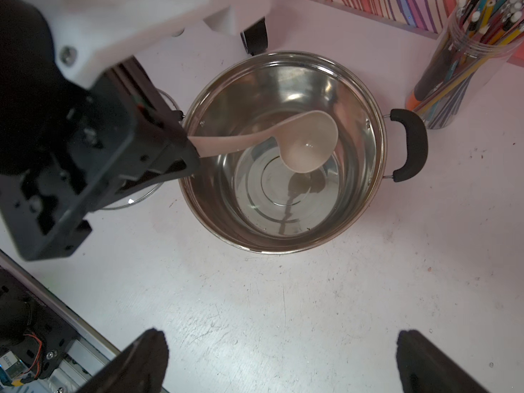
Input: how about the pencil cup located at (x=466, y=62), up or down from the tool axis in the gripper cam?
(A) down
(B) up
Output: (B)
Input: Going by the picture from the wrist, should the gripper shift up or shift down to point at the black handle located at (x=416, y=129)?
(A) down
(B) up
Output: (B)
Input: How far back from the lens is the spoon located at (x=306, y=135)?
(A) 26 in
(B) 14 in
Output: (B)
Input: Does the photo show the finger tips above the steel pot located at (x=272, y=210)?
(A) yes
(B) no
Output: (B)
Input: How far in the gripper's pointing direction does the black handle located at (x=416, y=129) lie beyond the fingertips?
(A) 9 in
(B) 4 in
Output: (A)
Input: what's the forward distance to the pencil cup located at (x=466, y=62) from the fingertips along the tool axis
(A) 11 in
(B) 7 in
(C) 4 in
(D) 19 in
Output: (A)
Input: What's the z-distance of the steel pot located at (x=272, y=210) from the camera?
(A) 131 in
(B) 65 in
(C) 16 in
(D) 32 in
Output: (C)
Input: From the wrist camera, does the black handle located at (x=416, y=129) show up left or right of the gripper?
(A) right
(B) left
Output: (A)
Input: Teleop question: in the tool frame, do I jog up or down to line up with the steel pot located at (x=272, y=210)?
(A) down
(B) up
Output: (A)
